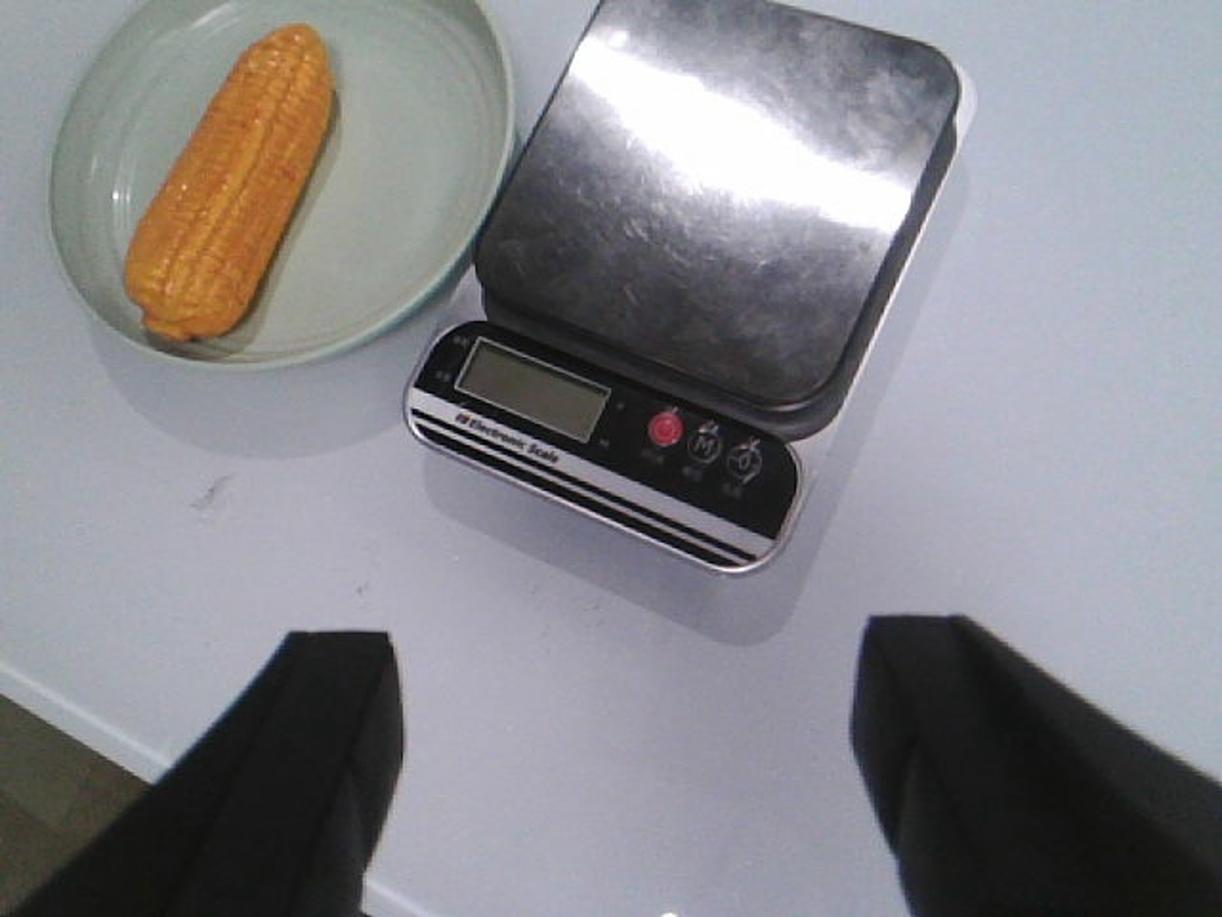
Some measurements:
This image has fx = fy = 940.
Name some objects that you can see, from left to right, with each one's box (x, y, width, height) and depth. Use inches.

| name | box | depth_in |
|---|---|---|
| pale green plate | [50, 0, 464, 369] | 15.2 |
| orange corn cob | [126, 25, 208, 315] | 13.7 |
| black electronic scale | [405, 0, 557, 571] | 12.6 |

